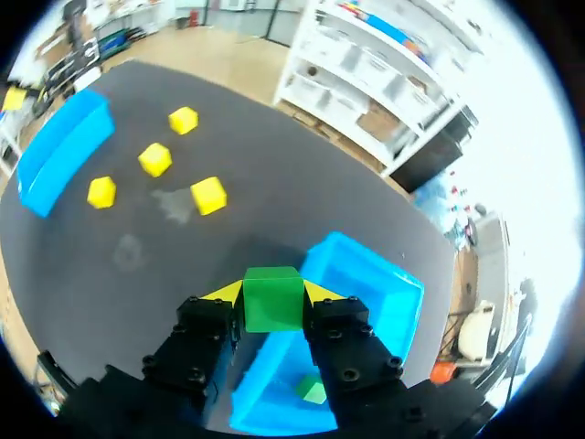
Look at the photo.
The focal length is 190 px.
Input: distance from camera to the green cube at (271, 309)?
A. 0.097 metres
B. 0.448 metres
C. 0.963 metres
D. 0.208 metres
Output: A.
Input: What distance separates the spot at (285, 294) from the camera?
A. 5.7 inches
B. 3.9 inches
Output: B.
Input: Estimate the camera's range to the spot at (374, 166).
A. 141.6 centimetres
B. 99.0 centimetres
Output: A.
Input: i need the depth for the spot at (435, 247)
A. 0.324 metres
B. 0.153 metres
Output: A.
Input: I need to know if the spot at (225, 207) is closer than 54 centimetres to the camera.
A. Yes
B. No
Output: A.
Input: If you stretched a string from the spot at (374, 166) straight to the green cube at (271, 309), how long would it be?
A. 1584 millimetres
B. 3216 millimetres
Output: A.
